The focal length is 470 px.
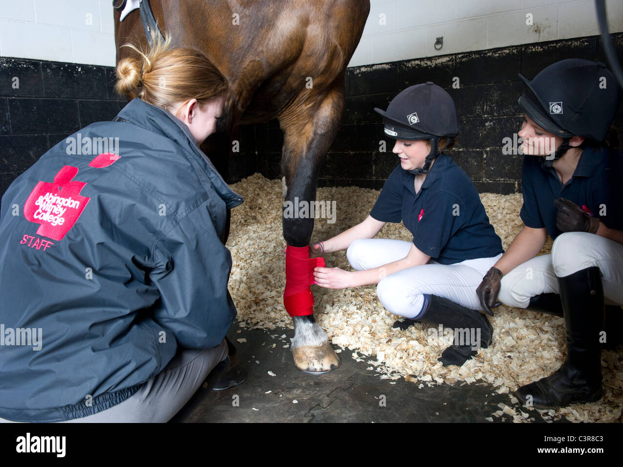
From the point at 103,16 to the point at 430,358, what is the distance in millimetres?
3818

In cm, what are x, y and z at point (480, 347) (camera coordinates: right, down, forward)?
(75, 50, 209)

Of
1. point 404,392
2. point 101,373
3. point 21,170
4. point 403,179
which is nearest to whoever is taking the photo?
point 101,373

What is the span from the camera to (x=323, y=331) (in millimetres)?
2213

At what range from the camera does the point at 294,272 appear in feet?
7.44

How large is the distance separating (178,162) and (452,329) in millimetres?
1561

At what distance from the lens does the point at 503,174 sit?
4.27 m

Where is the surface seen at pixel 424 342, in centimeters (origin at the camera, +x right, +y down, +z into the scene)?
(52, 50, 219)

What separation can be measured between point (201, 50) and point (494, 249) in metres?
1.55

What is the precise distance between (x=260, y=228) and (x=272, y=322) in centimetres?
161

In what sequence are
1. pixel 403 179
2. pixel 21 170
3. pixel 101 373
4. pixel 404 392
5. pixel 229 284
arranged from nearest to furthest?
pixel 101 373
pixel 404 392
pixel 403 179
pixel 229 284
pixel 21 170

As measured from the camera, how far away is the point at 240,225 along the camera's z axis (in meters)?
4.15

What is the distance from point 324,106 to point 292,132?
20 centimetres

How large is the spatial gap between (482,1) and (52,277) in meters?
4.26

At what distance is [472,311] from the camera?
208cm

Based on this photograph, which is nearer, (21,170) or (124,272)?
(124,272)

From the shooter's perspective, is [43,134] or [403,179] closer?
[403,179]

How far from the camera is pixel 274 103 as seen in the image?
2214 mm

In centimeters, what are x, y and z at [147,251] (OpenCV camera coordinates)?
(-37, 4, 108)

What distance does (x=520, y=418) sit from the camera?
1636 millimetres

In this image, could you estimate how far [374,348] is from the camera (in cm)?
218

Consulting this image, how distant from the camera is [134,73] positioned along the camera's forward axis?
130 cm

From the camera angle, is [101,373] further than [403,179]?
No
